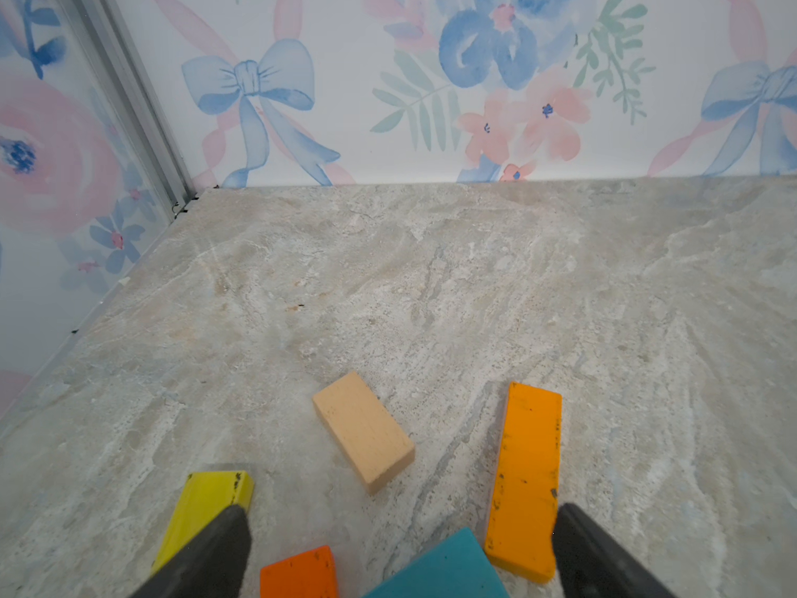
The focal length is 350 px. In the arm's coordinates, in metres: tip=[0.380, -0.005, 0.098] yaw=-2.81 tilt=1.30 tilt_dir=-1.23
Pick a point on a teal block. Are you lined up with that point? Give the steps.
Teal block: at (427, 590)
Where the gripper would land, going straight down: (413, 584)
Gap right in the picture ≈ 0.006 m
Gap up in the picture ≈ -0.002 m
Picture right, in the arm's axes = (cos(yaw), sin(yaw)) = (cos(-2.81), sin(-2.81)) = (-0.946, -0.326)
Picture up, in the arm's axes = (-sin(yaw), cos(yaw)) = (0.326, -0.946)
Move = gap right × picture right + gap up × picture up = 0.006 × (-0.946, -0.326) + (-0.002) × (0.326, -0.946) = (-0.006, 0.000) m
New position = tip + move = (0.380, -0.005) + (-0.006, 0.000) = (0.374, -0.005) m
Length of the move = √((-0.006)² + 0.000²) = 0.006 m
Lined up (within 0.02 m)? 0.006 < 0.02, so yes
